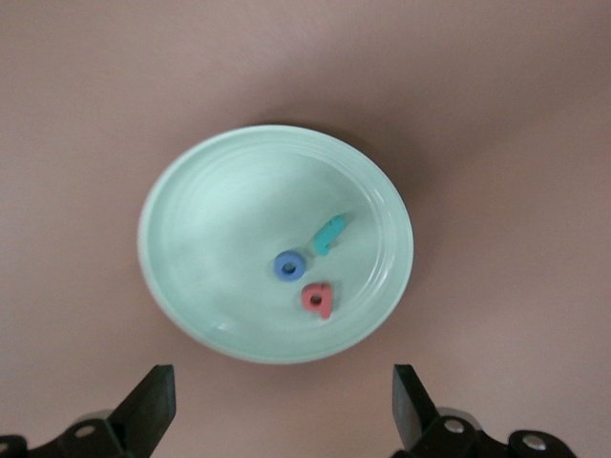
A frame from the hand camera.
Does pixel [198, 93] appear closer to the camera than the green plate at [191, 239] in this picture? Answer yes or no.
Yes.
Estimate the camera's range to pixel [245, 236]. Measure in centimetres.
Roughly 28.5 centimetres.
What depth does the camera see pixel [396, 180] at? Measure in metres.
Roughly 0.274 metres.
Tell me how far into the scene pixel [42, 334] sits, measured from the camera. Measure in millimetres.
Roughly 325 millimetres.
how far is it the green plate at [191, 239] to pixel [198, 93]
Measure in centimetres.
Roughly 10.6 centimetres.
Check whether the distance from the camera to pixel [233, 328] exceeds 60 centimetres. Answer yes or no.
No.
